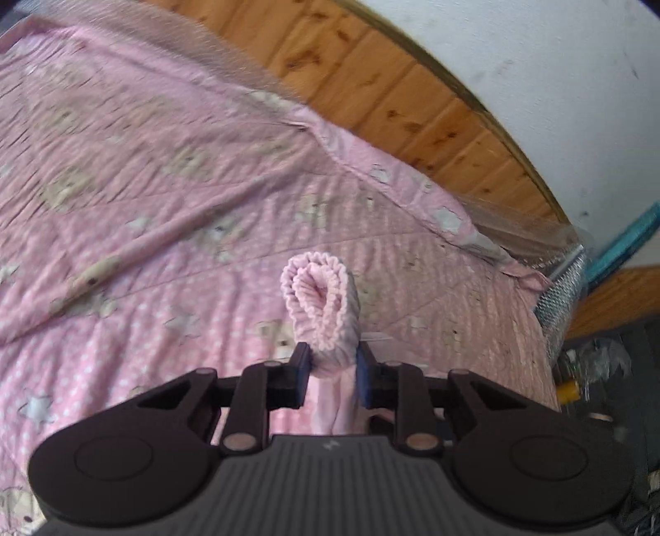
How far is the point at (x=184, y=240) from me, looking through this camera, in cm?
That's 24.7cm.
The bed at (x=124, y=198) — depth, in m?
I'd estimate 0.228m.
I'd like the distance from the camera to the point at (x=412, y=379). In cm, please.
I'd estimate 9.1cm.
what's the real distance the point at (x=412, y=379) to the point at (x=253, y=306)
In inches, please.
Just about 7.6in.
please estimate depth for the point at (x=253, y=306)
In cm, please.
Close to 25.9cm.
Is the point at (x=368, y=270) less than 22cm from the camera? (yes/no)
No
